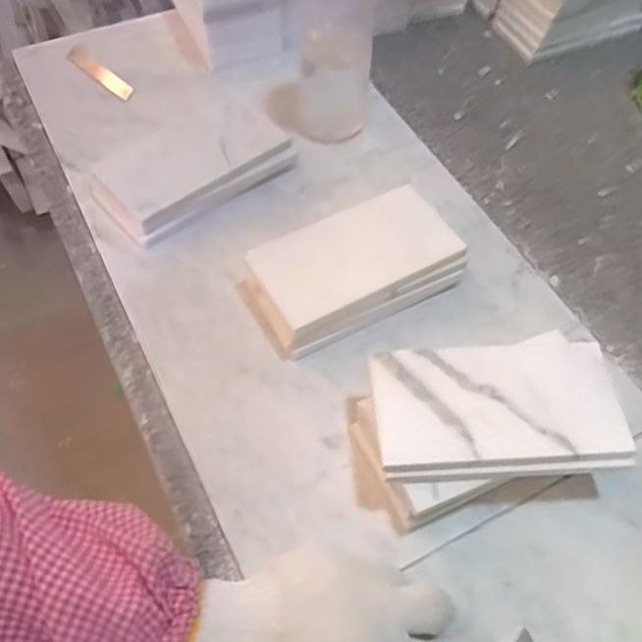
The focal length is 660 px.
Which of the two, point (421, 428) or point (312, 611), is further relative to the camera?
point (421, 428)

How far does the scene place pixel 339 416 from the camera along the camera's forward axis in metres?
0.445

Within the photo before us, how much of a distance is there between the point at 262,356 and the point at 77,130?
0.304 m

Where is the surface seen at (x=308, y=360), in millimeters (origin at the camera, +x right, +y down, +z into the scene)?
(-9, 29, 475)

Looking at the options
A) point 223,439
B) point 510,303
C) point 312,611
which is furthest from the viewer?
point 510,303

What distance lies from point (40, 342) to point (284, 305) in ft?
3.621

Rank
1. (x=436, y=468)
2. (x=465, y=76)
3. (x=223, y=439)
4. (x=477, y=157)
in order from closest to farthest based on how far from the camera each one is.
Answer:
(x=436, y=468) → (x=223, y=439) → (x=477, y=157) → (x=465, y=76)

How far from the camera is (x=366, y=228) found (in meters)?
0.485

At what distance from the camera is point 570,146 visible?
2.079 ft

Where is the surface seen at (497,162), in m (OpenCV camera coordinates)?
(0.164, -0.148, 0.611)

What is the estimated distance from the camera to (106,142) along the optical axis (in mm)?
579

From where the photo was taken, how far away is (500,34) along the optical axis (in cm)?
74.3

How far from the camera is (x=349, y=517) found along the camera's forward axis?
0.410m

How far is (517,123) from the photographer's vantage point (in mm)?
646

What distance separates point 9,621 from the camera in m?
0.286

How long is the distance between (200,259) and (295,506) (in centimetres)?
21.3

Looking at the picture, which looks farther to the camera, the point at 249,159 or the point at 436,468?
the point at 249,159

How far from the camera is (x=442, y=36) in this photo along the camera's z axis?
2.393 feet

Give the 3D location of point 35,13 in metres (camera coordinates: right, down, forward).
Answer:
(-0.617, -0.665, 1.419)

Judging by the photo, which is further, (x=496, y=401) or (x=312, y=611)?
(x=496, y=401)

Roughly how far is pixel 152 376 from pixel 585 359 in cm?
29.7

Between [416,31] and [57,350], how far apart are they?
1.010 meters

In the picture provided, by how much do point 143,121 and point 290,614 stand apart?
45.0cm
